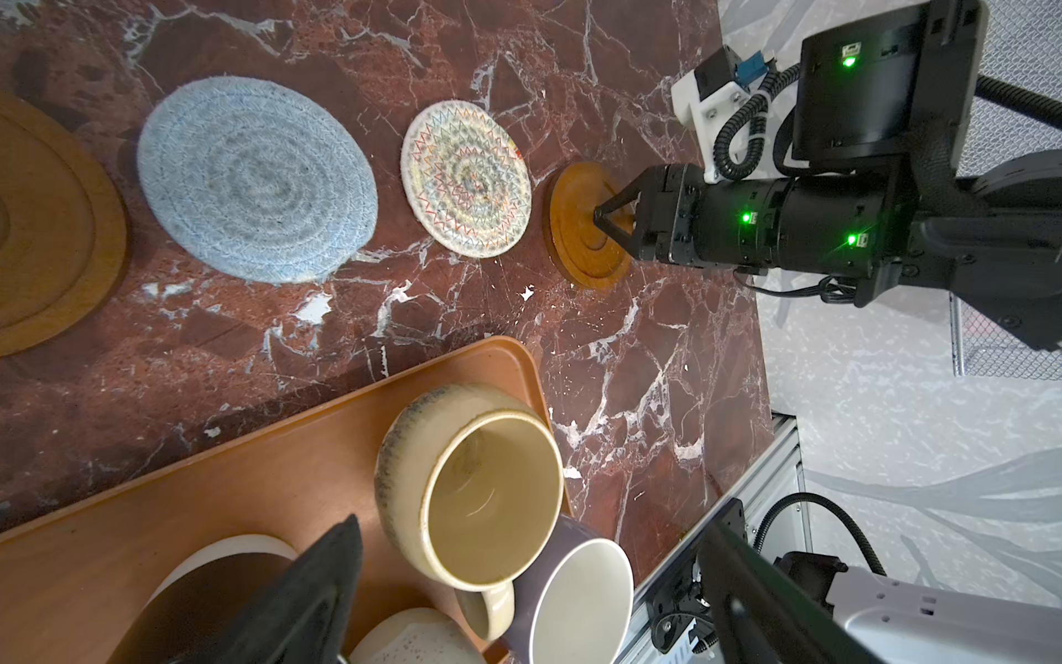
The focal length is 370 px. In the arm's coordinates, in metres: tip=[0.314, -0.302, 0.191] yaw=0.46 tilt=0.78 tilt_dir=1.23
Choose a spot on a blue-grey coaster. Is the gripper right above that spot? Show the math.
Blue-grey coaster: at (256, 174)
Spot straight below the gripper: (387, 446)
Offset right in the image ≈ -0.058 m
Offset up in the image ≈ 0.136 m
Image right, in the arm's axes = (cos(yaw), sin(yaw)) = (cos(0.46), sin(0.46)) = (0.896, 0.444)
Image up, in the arm's axes = (-sin(yaw), cos(yaw)) = (-0.444, 0.896)
Move = offset right · image right + offset up · image up = -0.058 · (0.896, 0.444) + 0.136 · (-0.444, 0.896) = (-0.112, 0.096) m
Goal = tip + move = (0.314, -0.302) + (-0.112, 0.096) = (0.202, -0.206) m
Distance to move = √((-0.112)² + 0.096²) = 0.148 m
Lined up (within 0.02 m)? 0.148 ≥ 0.02, so no
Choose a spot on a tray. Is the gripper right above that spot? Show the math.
Tray: at (282, 482)
Spot straight below the gripper: (387, 446)
Offset right in the image ≈ -0.042 m
Offset up in the image ≈ -0.025 m
Image right, in the arm's axes = (cos(yaw), sin(yaw)) = (cos(0.46), sin(0.46)) = (0.896, 0.444)
Image up, in the arm's axes = (-sin(yaw), cos(yaw)) = (-0.444, 0.896)
Move = offset right · image right + offset up · image up = -0.042 · (0.896, 0.444) + (-0.025) · (-0.444, 0.896) = (-0.027, -0.041) m
Goal = tip + move = (0.314, -0.302) + (-0.027, -0.041) = (0.287, -0.343) m
Distance to move = √((-0.027)² + (-0.041)²) = 0.049 m
Lined up (within 0.02 m)? 0.049 ≥ 0.02, so no
